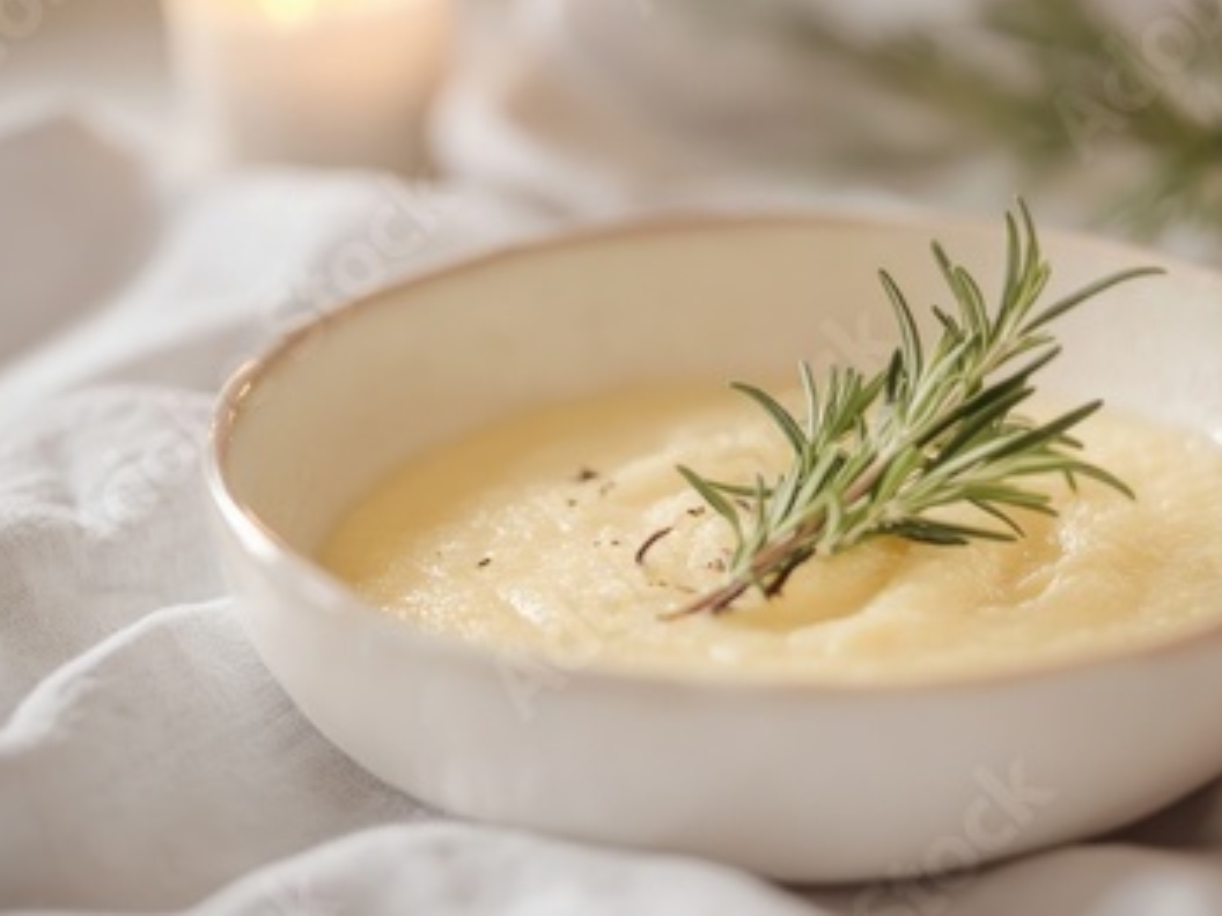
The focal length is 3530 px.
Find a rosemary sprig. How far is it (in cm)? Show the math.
Pixel: (914, 431)
Edges: (668, 615), (1154, 268)
Apparent size = sqrt((1154 - 668)**2 + (615 - 268)**2) = 597 px
Actual size ~ 9.1 cm
Depth = focal length * actual size / apparent size = 3530 * 9.1 / 597 = 53.8 cm
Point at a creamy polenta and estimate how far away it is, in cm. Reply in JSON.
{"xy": [855, 612], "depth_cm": 52.0}
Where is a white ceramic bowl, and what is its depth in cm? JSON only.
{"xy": [793, 740], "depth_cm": 47.3}
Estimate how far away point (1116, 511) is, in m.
0.555
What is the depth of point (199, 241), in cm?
71.5
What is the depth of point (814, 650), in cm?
50.5
